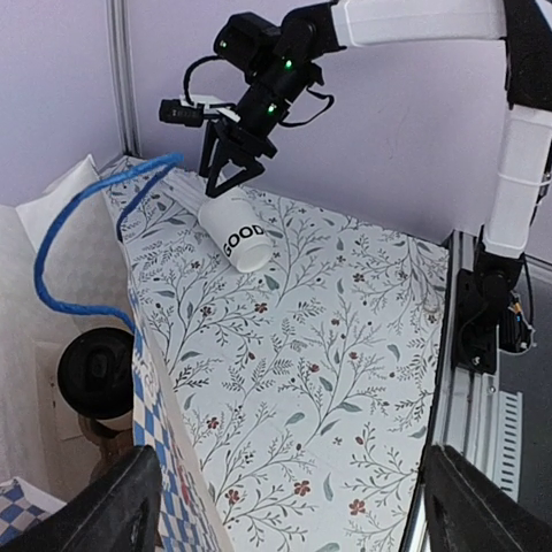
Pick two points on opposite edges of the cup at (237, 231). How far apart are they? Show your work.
Actual size: about 7.2 cm
Edge pixels: (216, 244), (259, 219)
Size in the image = sqrt((259 - 216)^2 + (244 - 219)^2) = 50 px
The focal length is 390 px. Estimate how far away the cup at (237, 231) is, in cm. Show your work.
Depth = focal length * actual size / size in the image = 390 * 7.2 / 50 = 56.2 cm
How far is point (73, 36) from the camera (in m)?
0.551
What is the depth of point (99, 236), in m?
0.290
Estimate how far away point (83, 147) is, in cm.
70.0
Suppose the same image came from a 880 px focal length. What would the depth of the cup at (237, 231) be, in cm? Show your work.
Depth = focal length * actual size / size in the image = 880 * 7.2 / 50 = 126.7 cm
